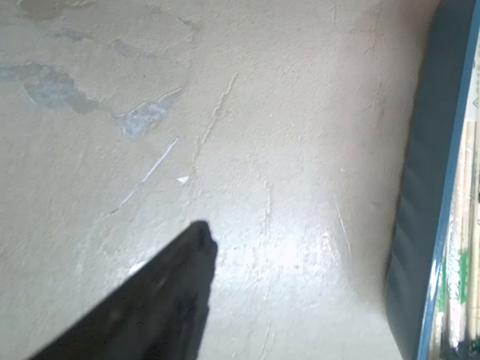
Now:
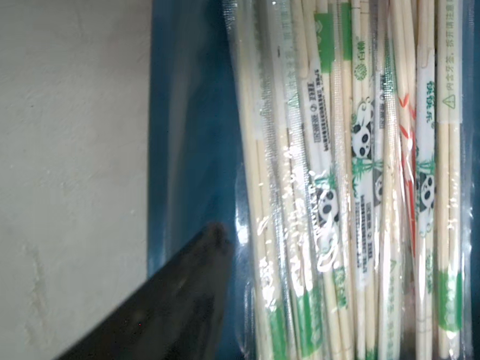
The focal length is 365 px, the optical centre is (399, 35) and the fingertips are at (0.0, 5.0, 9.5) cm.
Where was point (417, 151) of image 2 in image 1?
out of view
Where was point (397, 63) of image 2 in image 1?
out of view
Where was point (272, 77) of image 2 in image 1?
[470, 82]
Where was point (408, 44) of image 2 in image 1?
out of view
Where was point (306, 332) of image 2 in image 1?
[462, 285]
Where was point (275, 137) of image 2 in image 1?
[465, 126]
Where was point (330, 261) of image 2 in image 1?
out of view
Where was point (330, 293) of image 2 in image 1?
[477, 257]
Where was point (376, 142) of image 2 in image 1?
out of view
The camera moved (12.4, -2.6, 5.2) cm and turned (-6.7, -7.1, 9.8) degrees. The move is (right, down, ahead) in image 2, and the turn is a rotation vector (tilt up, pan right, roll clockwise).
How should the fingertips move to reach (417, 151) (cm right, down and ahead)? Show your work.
Same point in image 1: out of view, so can't triangulate
Depth ≈ 17.9 cm
Right of the camera ≈ 0.9 cm
Down from the camera ≈ 5.3 cm
From the fingertips = (right, down, depth) − fingertips = (0.9, 5.3, 17.9) − (0.0, 5.0, 9.5) = (0.9, 0.3, 8.4) cm
Is that point where the fingertips would close? no
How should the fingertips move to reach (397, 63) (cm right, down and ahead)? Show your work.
Same point in image 1: out of view, so can't triangulate
Depth ≈ 17.4 cm
Right of the camera = (x − centre x) × depth / focal length = (397 − 399) × 17.4 / 365 = -0.1 cm
Down from the camera = (y − centre y) × depth / focal length = (63 − 35) × 17.4 / 365 = 1.3 cm
From the fingertips = (right, down, depth) − fingertips = (-0.1, 1.3, 17.4) − (0.0, 5.0, 9.5) = (-0.1, -3.7, 7.9) cm
Is that point where the fingertips would close? no
